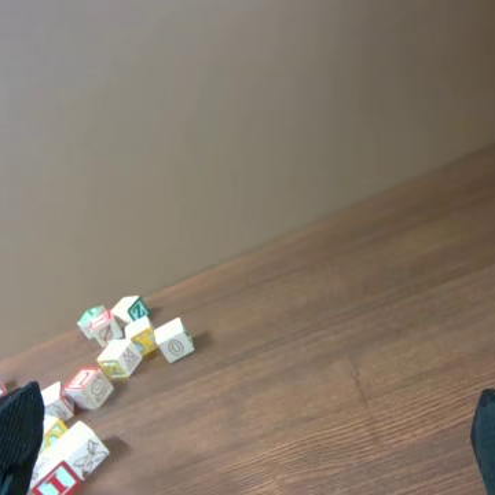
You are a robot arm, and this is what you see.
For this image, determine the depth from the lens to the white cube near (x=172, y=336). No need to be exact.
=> It's about 46 cm away.
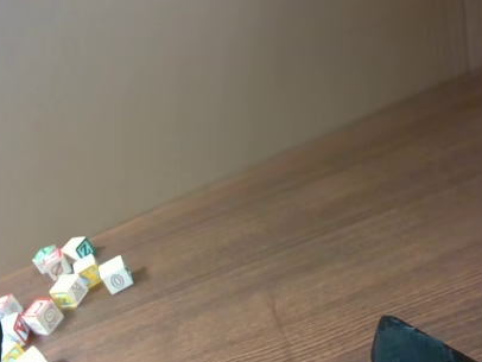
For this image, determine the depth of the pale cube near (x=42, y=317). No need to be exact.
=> It's about 45 cm away.
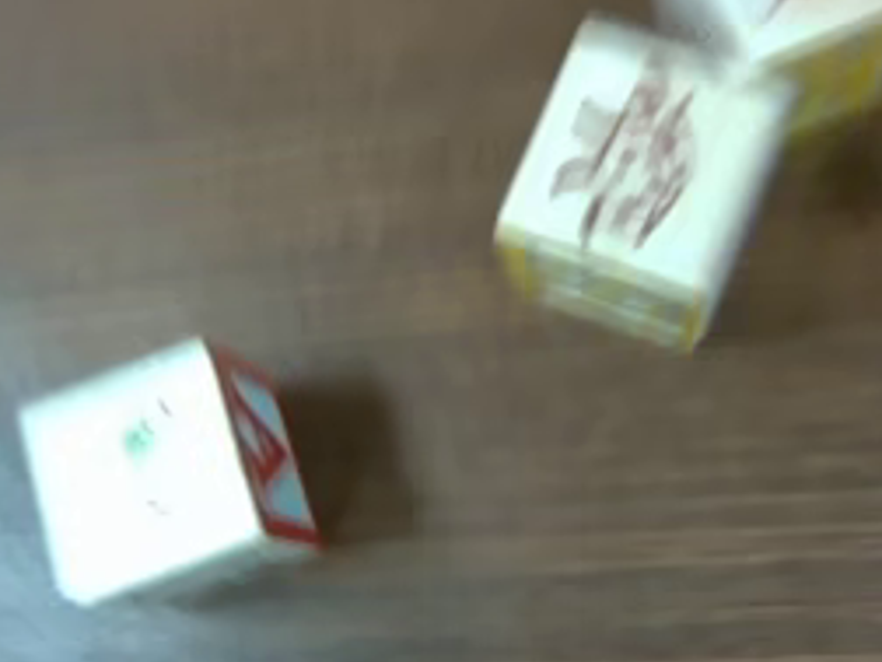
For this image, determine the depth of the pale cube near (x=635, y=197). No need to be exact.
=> It's about 15 cm away.
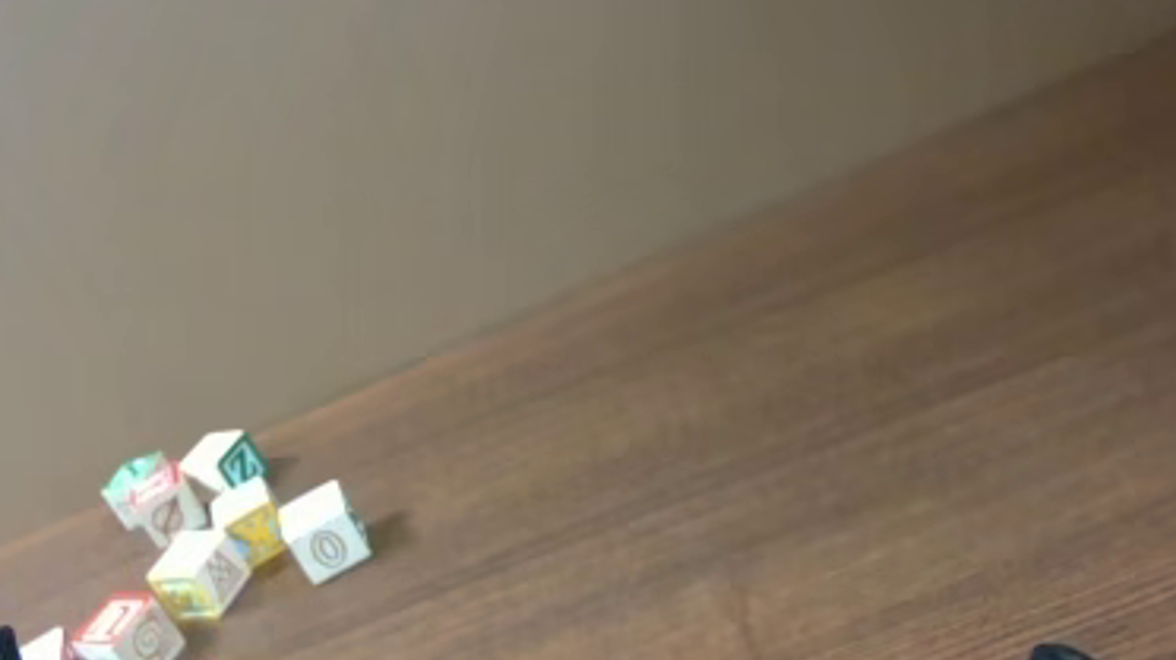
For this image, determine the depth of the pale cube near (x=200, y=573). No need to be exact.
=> It's about 47 cm away.
